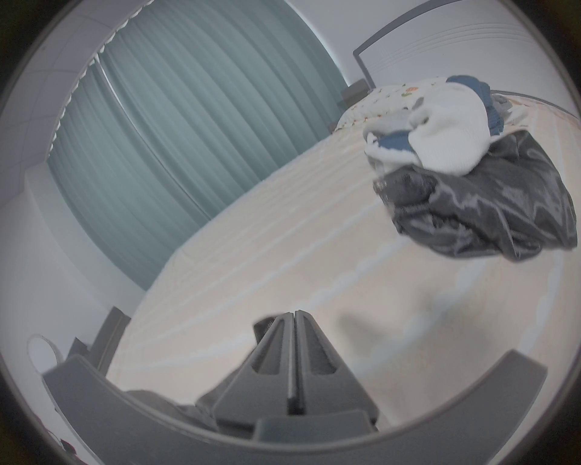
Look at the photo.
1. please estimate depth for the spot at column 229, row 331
18.8 centimetres
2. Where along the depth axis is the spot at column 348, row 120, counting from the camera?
76.4 centimetres
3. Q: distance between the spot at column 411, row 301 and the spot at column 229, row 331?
21.6 centimetres
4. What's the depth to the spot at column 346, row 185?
29.9 centimetres
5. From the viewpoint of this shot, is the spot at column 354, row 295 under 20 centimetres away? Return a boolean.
true
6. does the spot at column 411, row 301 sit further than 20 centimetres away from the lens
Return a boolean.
false
